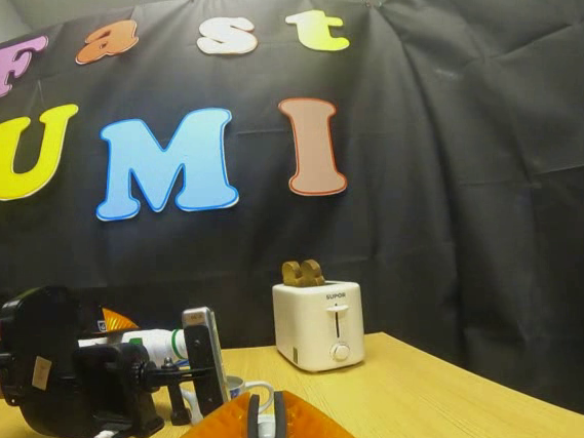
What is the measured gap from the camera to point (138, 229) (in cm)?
72.2

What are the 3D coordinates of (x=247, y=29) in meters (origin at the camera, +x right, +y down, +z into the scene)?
(-0.133, -0.785, 0.986)

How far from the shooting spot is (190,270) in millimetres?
730

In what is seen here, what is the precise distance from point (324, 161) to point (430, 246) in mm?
363

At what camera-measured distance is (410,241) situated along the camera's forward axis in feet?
2.534

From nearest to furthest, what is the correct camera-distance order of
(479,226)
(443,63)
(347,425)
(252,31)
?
(347,425), (479,226), (443,63), (252,31)

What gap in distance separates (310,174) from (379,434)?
69.0cm

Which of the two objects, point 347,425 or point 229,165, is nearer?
point 347,425

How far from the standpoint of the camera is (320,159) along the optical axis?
851 millimetres

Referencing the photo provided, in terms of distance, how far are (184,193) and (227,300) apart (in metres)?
0.311

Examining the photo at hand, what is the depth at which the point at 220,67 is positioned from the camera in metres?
0.905

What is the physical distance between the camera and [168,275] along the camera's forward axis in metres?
0.717

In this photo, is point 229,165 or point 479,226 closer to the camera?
point 479,226

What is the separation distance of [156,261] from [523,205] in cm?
82.8

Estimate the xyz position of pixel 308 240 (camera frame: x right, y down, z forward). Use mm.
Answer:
(41, 60, 803)

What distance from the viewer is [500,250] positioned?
57.5 cm

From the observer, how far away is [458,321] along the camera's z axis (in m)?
0.628

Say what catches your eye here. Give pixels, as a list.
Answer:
- water bottle [147,344]
